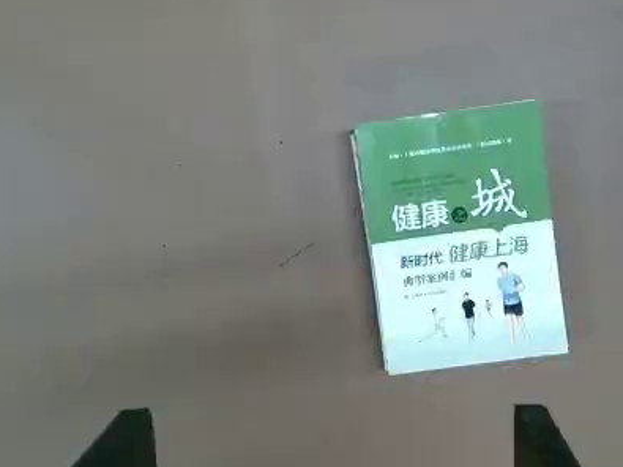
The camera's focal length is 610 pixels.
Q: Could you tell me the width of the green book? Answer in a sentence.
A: The green book is roughly 17.5 cm across.
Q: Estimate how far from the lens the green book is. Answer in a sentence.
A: The scene depth at the green book is 57.4 cm.
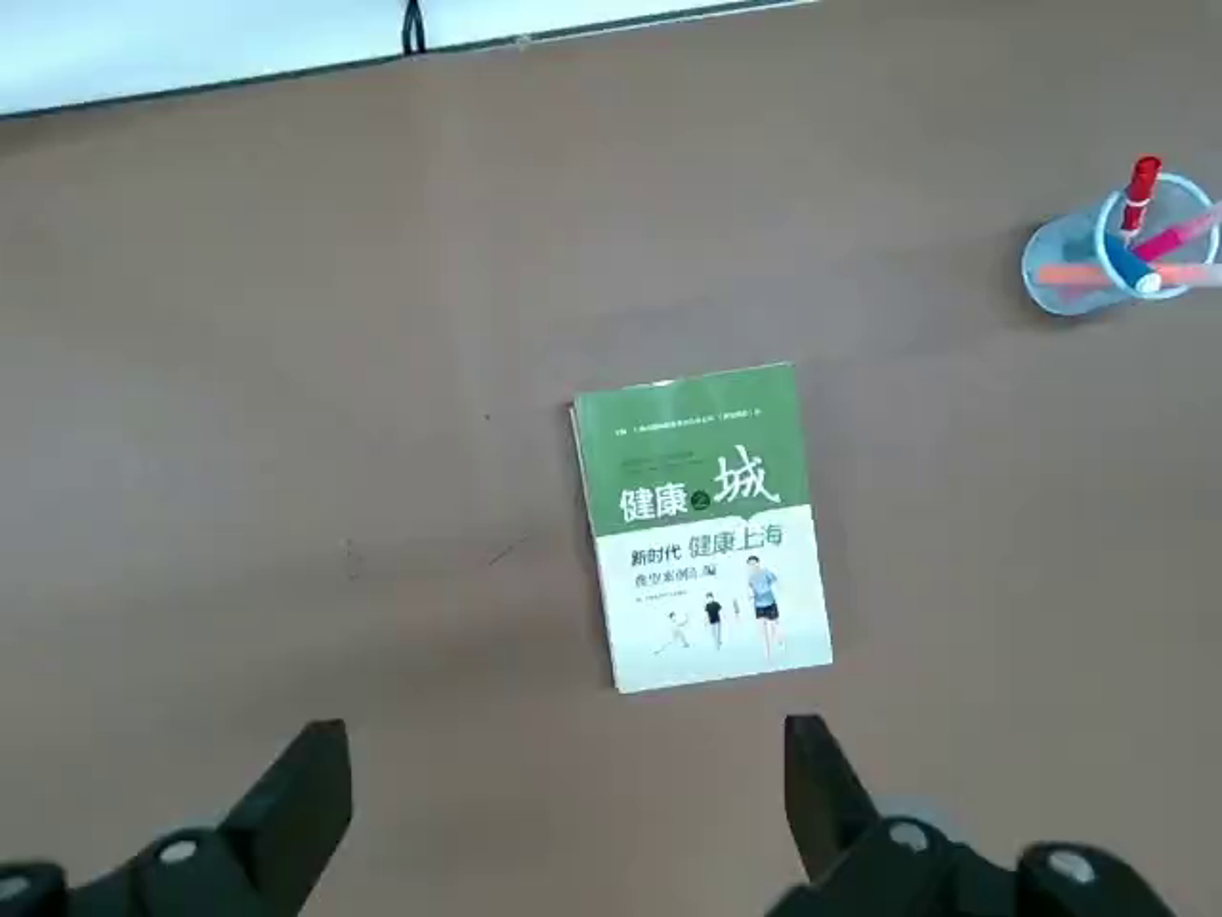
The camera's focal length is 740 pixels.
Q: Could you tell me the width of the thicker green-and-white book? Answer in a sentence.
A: The thicker green-and-white book is roughly 17.4 cm across.
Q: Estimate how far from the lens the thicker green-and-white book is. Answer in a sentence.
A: The scene depth at the thicker green-and-white book is 58.5 cm.
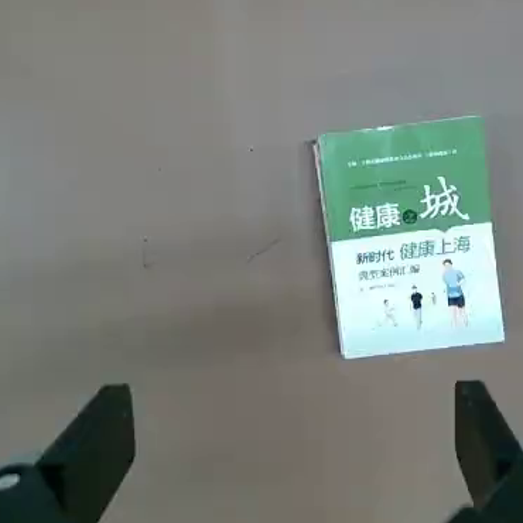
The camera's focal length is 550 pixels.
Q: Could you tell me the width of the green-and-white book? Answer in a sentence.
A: The green-and-white book is roughly 17.5 cm across.
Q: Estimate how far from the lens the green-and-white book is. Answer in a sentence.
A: The scene depth at the green-and-white book is 57.9 cm.
